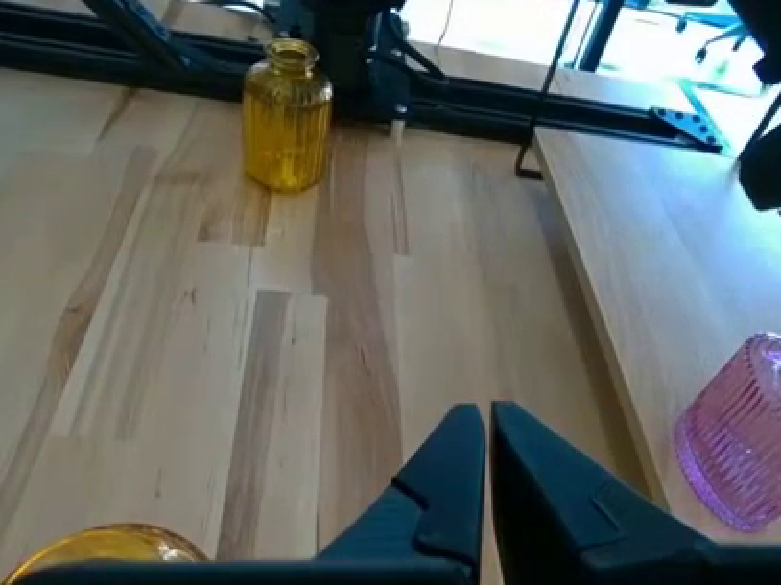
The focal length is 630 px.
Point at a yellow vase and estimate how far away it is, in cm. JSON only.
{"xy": [288, 91], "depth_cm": 41.6}
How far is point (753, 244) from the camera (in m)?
0.470
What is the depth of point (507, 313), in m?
0.425
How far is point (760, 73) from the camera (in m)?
0.268
